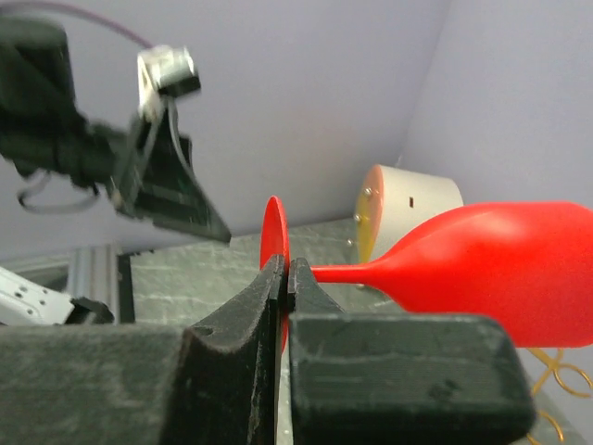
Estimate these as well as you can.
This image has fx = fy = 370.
pixel [17, 26] camera distance	0.27 metres
pixel [67, 113] depth	0.30 metres
pixel [95, 311] distance from lens	0.54 metres
real distance pixel [95, 311] to pixel [491, 143]	0.77 metres
